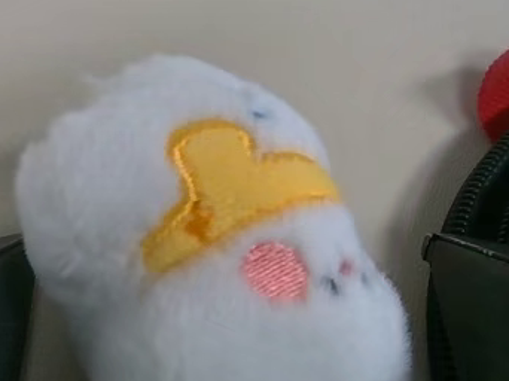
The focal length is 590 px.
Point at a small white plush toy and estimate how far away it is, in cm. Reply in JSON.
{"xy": [218, 337], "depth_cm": 7.2}
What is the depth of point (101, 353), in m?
0.075
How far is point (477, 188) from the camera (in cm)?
11.5
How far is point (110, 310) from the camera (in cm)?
7.5
